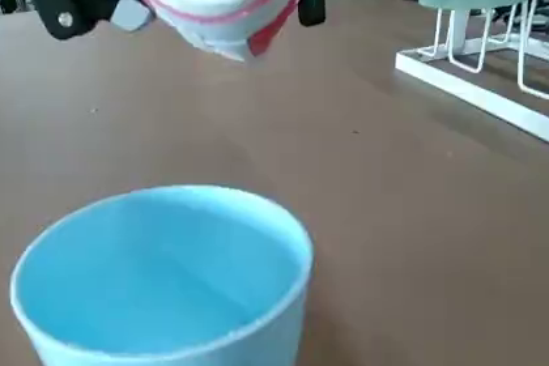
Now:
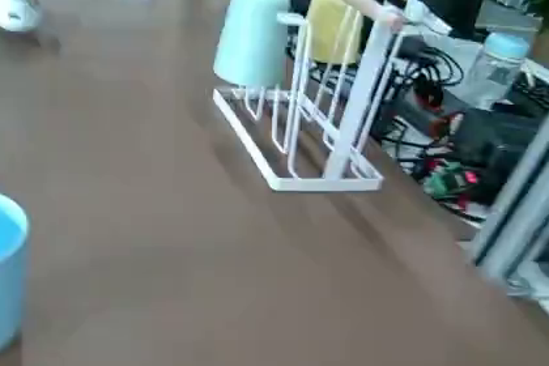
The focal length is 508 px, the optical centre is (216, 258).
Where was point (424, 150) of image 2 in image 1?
out of view
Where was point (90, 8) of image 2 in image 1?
hidden
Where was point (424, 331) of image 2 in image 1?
out of view
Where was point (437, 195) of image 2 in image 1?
out of view
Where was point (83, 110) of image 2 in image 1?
[240, 108]
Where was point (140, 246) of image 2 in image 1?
[415, 262]
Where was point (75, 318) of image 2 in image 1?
out of view
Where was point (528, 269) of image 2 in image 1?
out of view
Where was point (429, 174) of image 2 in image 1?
out of view
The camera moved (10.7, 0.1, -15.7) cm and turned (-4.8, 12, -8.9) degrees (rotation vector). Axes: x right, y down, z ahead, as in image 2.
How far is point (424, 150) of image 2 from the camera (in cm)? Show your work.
Match in image 1: out of view, so can't triangulate
Depth by eye ≈ 66.5 cm
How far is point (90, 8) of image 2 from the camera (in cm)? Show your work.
Match in image 1: hidden, so can't triangulate
Depth by eye ≈ 87.2 cm
